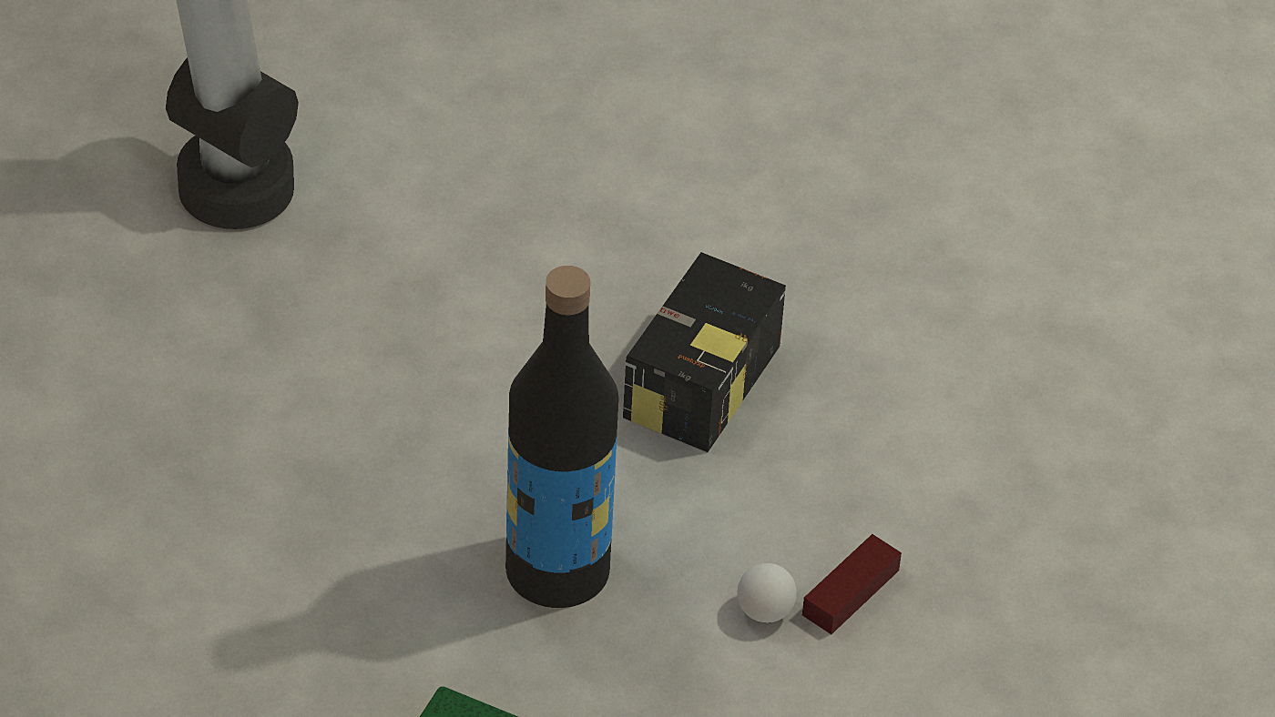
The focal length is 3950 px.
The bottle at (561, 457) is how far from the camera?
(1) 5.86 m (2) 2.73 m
(2) 2.73 m
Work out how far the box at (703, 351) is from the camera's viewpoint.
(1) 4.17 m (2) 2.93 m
(2) 2.93 m
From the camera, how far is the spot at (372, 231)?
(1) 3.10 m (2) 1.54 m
(1) 3.10 m
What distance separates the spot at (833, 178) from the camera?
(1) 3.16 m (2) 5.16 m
(1) 3.16 m
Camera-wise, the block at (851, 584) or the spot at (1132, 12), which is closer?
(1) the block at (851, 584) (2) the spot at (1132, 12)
(1) the block at (851, 584)
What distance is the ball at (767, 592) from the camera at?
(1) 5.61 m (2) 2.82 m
(2) 2.82 m
